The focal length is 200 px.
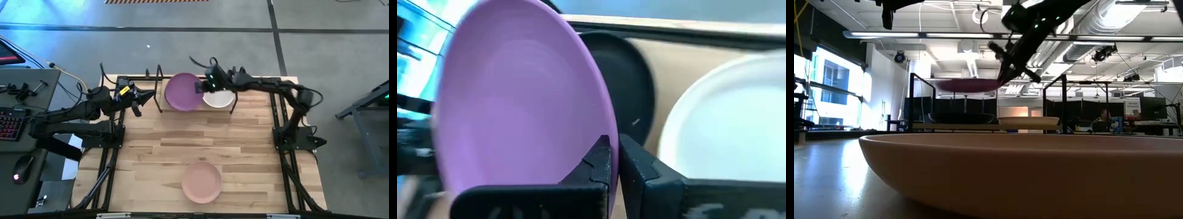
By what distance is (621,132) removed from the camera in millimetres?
230

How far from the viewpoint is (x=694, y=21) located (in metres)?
0.249

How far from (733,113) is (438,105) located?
27.8cm

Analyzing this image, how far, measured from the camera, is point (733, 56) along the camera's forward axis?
19.5cm

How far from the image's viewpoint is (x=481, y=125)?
18.0 centimetres

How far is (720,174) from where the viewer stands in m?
0.178

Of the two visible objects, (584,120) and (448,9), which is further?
(448,9)

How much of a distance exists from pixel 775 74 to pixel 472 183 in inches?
11.18

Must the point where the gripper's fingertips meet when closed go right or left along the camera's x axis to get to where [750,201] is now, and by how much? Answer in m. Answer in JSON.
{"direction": "right", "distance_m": 0.017}

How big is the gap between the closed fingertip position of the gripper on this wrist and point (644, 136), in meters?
0.115

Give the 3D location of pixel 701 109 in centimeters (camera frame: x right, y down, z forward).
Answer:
(10.6, -0.1, 19.7)

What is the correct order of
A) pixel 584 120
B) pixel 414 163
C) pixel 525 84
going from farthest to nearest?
1. pixel 414 163
2. pixel 525 84
3. pixel 584 120

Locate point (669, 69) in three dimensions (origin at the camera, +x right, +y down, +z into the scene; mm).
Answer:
(84, -45, 221)

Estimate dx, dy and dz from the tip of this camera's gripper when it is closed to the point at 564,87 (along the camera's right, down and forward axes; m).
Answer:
(-0.030, -0.033, 0.017)

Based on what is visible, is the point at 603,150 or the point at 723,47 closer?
the point at 603,150

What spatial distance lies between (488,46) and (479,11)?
0.083 ft

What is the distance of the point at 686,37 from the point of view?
0.238m

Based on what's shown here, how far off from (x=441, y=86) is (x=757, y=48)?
1.036 feet

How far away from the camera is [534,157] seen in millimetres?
150

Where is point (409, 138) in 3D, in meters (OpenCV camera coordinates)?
(-0.399, 0.062, 0.417)

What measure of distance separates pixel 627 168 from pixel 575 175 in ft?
0.081

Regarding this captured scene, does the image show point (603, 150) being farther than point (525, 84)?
No

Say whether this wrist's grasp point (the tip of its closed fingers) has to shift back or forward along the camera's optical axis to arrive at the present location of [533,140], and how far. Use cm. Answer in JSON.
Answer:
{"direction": "forward", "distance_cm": 4.2}

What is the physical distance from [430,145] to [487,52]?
1.365 ft

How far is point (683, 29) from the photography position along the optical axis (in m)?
0.243

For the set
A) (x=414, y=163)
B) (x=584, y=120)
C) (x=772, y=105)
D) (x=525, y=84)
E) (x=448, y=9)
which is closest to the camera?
(x=584, y=120)

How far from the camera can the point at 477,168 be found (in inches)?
7.05
